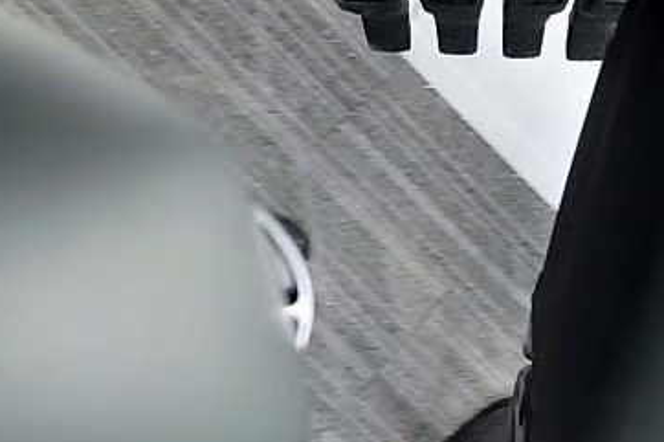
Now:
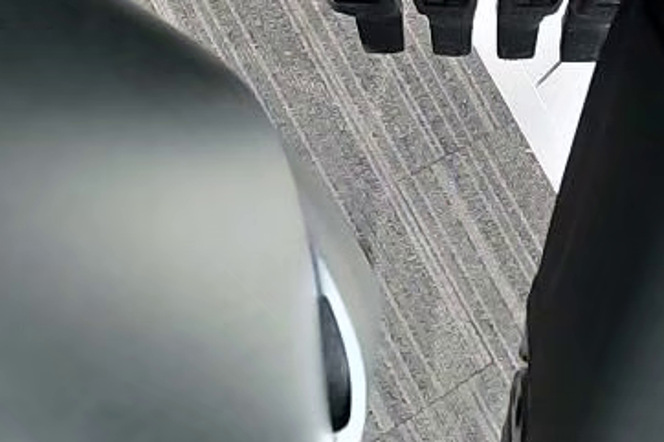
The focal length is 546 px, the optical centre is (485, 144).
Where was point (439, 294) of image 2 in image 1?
[382, 244]
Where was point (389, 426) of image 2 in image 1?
[370, 373]
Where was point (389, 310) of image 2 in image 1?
[339, 273]
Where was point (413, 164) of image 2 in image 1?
[320, 130]
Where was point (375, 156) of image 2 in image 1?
[280, 133]
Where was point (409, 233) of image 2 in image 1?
[337, 196]
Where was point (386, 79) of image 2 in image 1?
[267, 54]
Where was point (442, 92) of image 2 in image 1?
[329, 52]
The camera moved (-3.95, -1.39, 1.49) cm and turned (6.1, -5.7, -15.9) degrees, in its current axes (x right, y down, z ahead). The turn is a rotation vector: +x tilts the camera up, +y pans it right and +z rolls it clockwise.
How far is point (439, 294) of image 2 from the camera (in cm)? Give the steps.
In image 1: (382, 244)
Lens distortion: small
Corrected for the turn = (382, 244) rotated by (-6.1, 5.7, 15.9) degrees = (404, 277)
Shift in x = 404 - 439 = -35 px
Pixels from centre = 404 - 485 = -81 px
Depth = (focal length · move right - pixels from centre · move ahead) / shift = (546 · (-3.95) - (-81) · 1.49) / (-35) = (-2156.7 - (-120.69)) / (-35) = -2036.01 / (-35) = 58.2 cm
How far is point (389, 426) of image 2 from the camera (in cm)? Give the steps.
In image 1: (370, 373)
Lens distortion: small
Corrected for the turn = (370, 373) rotated by (-6.1, 5.7, 15.9) degrees = (353, 403)
Shift in x = 353 - 389 = -36 px
Pixels from centre = 353 - 485 = -132 px
Depth = (focal length · move right - pixels from centre · move ahead) / shift = (546 · (-3.95) - (-132) · 1.49) / (-36) = (-2156.7 - (-196.68)) / (-36) = -1960.02 / (-36) = 54.4 cm
